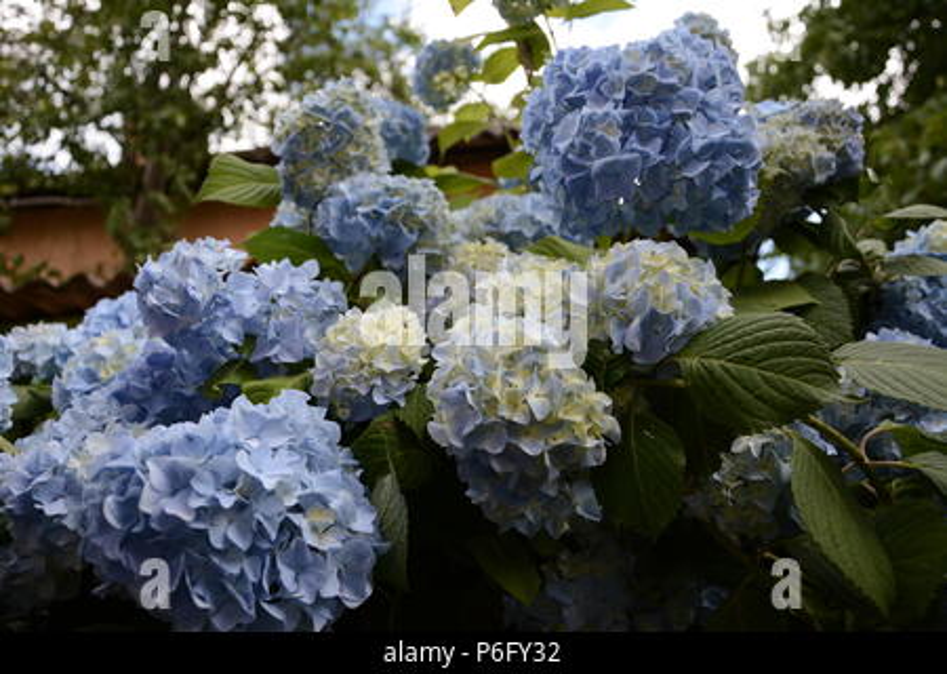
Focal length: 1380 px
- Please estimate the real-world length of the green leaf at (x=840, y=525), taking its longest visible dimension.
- It measures roughly 127 millimetres.
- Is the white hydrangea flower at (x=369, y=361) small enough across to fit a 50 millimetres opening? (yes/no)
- no
